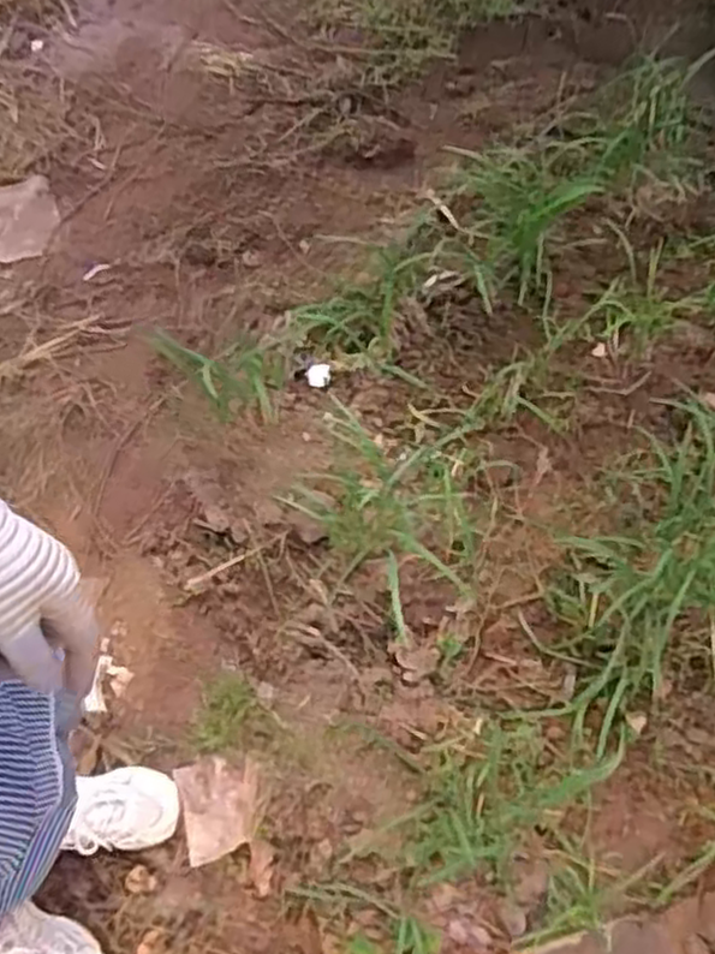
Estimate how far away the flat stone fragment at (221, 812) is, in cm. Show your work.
Opposite edges: (210, 756), (210, 863)
Physical size ≈ 14.5 cm
Size in the image = 863 - 756 = 107 px
Focal length ≈ 870 px
Distance = focal length · physical size / size in the image = 870 · 14.5 / 107 = 117.9 cm
